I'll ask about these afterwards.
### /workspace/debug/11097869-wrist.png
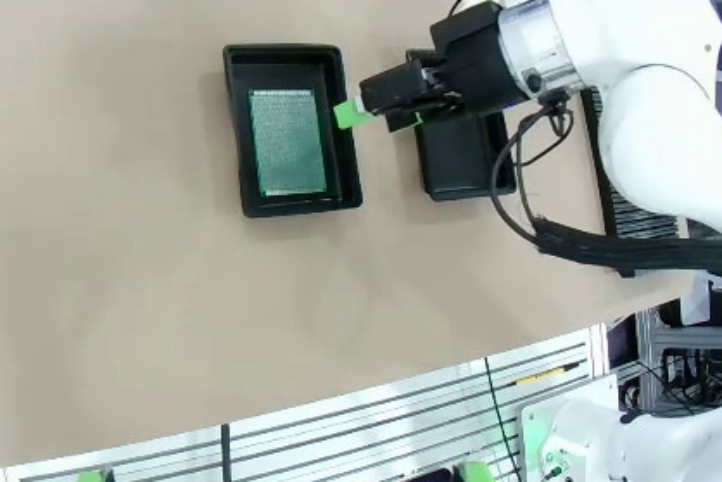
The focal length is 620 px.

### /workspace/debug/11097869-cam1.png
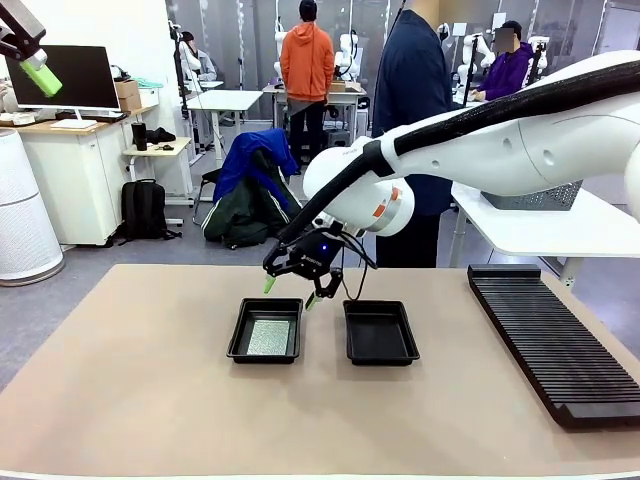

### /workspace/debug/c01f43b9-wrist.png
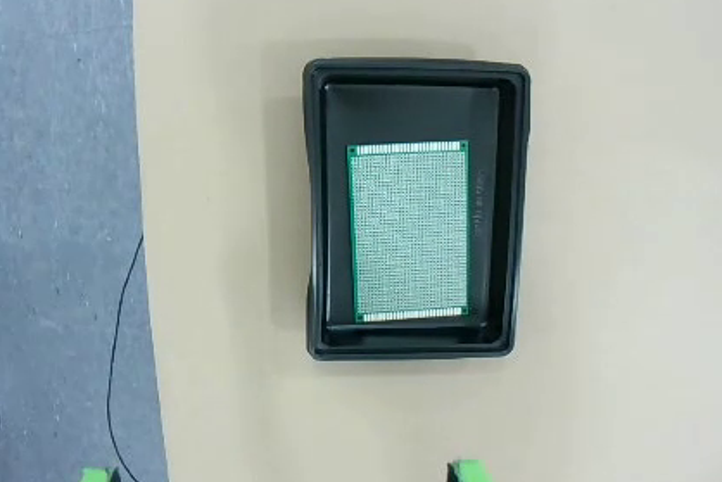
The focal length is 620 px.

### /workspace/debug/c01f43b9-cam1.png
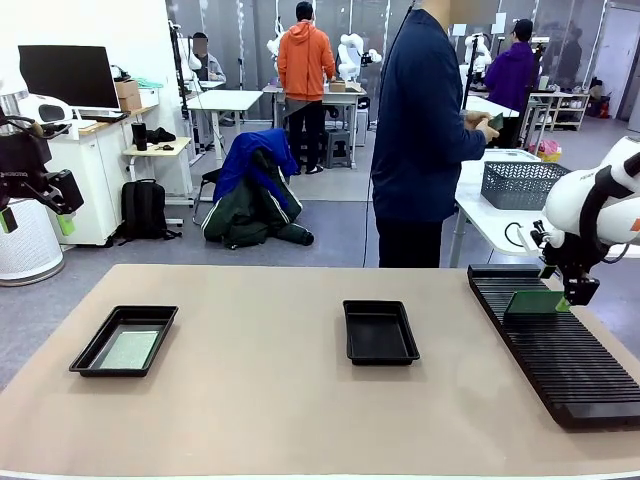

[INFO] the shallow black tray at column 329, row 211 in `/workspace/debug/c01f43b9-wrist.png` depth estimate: 40 cm.
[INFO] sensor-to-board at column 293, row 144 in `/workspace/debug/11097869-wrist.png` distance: 68 cm.
